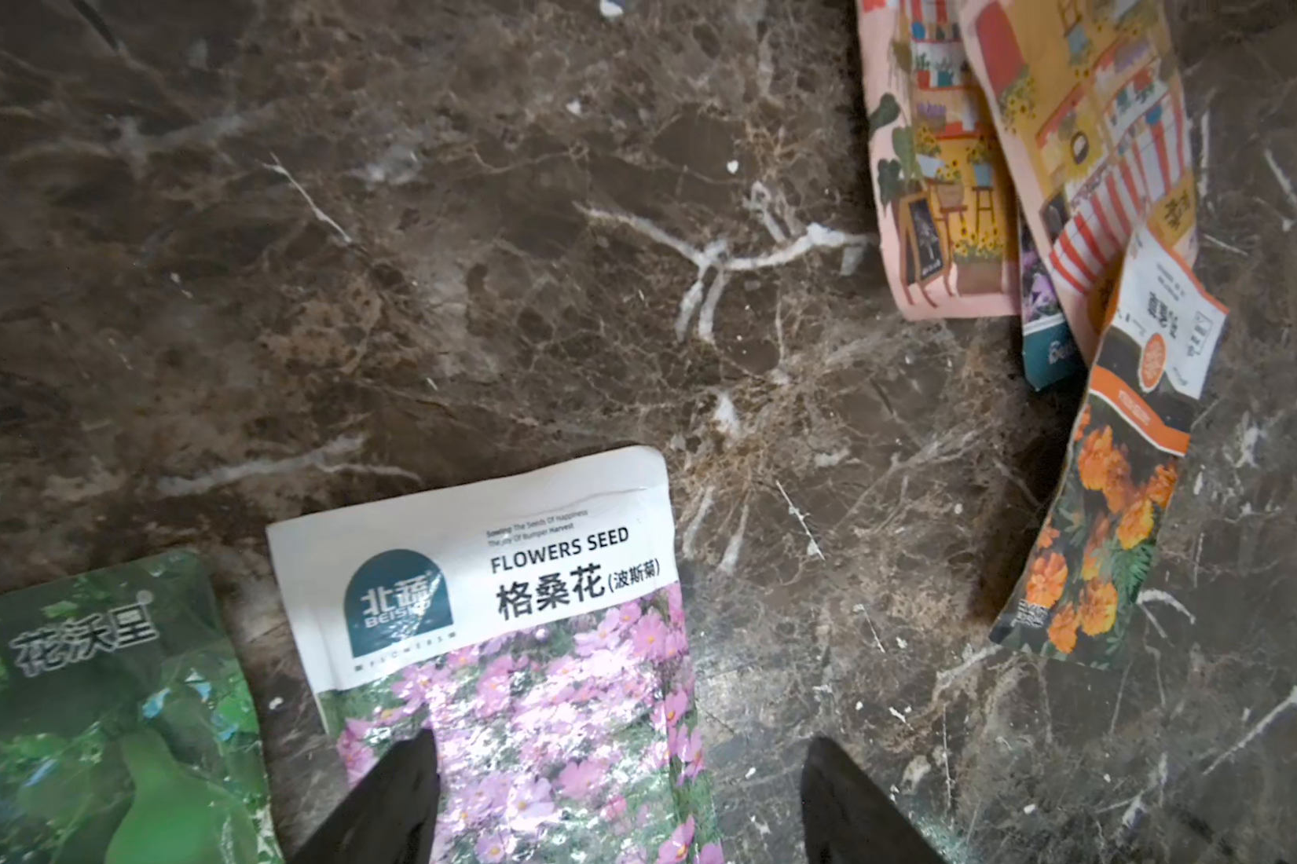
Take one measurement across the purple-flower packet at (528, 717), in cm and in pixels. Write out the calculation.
True size ≈ 10.6 cm
Edges: (336, 747), (694, 692)
Apparent size = sqrt((694 - 336)^2 + (747 - 692)^2) = 362 px
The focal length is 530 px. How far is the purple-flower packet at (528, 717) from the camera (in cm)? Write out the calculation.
Depth = focal length * true size / apparent size = 530 * 10.6 / 362 = 15.5 cm
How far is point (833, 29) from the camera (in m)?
0.19
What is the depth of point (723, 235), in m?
0.17
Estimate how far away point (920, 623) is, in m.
0.21
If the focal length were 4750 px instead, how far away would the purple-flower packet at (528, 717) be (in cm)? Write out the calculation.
Depth = focal length * true size / apparent size = 4750 * 10.6 / 362 = 139.1 cm
